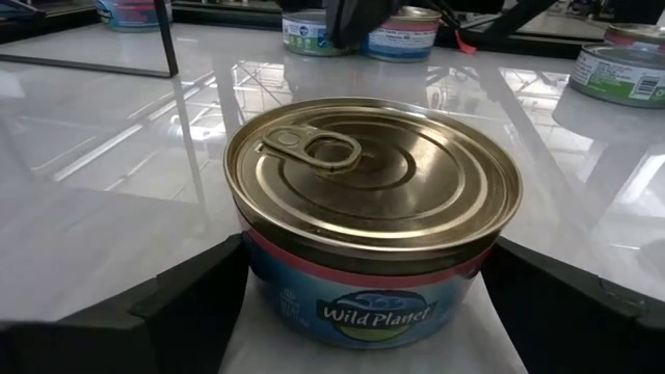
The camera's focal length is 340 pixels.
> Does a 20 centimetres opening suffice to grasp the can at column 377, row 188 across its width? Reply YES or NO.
YES
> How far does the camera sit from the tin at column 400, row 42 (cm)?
The tin at column 400, row 42 appears at a camera distance of 34.4 centimetres.
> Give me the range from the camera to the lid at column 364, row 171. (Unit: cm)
The camera is separated from the lid at column 364, row 171 by 10.0 centimetres.
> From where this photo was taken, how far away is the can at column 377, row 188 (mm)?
The distance between the lens and the can at column 377, row 188 is 94 millimetres.
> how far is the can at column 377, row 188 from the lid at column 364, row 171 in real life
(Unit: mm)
The distance separating the lid at column 364, row 171 and the can at column 377, row 188 is roughly 8 millimetres.
